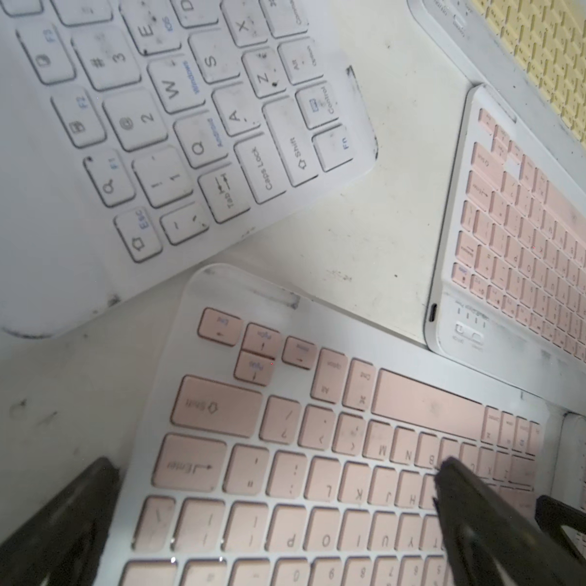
Operator: Distance and direction, both horizontal and vertical, from the gripper's aim to the yellow keyboard at pixel 545,33, in centimeters?
Robot: Right by 18.8 cm; up by 13.2 cm.
Operator: What is the separation between the fingertips and the pink-keyed keyboard at pixel 304,422, in centimeters?
Robot: 3.4 cm.
Operator: How far ahead of your fingertips is the yellow keyboard at pixel 545,33, counting only the way the gripper faces, in centimeters?
Robot: 21.6 cm.
